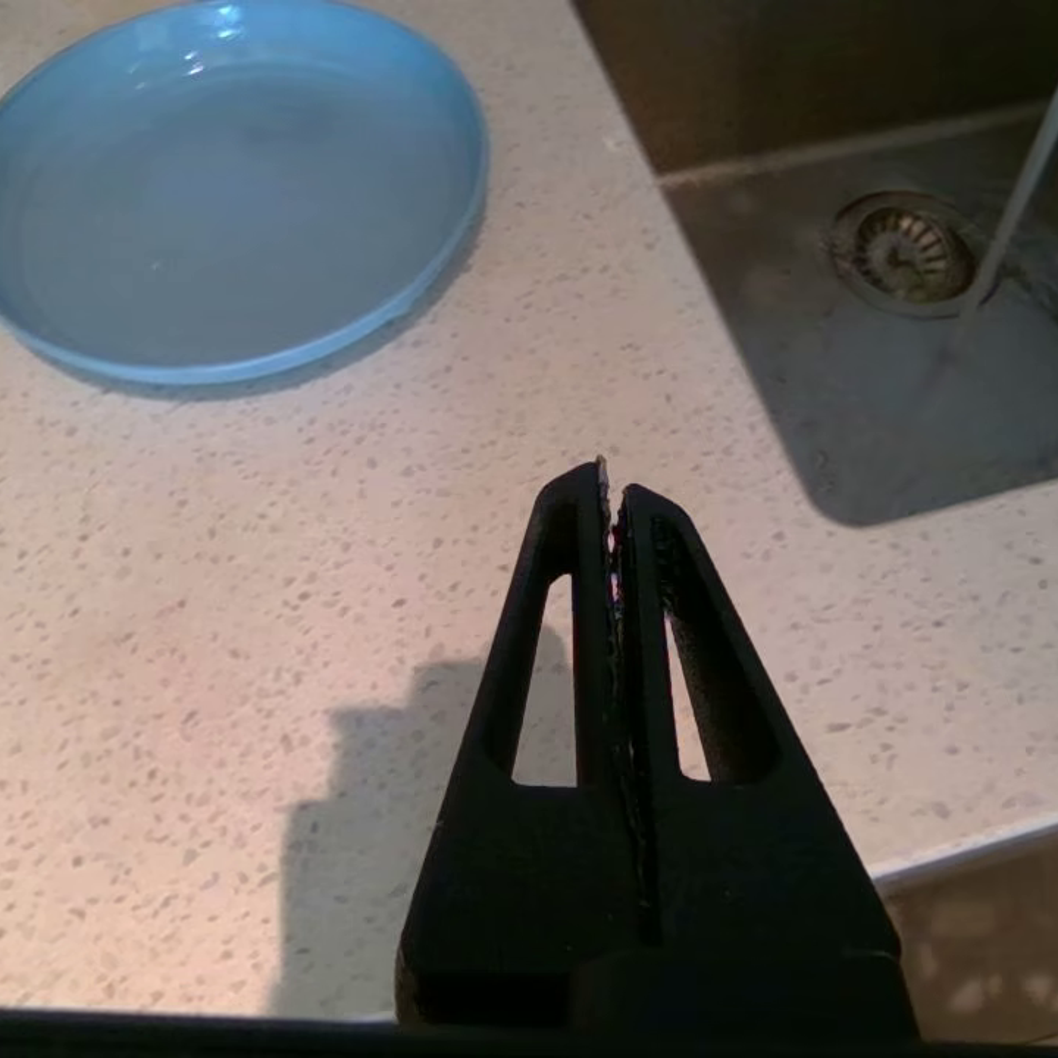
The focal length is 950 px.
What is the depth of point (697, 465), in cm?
32.6
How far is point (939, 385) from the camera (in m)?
0.60
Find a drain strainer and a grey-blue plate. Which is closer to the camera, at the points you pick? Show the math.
Drain strainer: pixel (902, 240), depth: about 65.0 cm
Grey-blue plate: pixel (218, 188), depth: about 37.7 cm
Comparison: 37.7 < 65.0
Closer: grey-blue plate
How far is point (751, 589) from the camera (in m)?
0.30
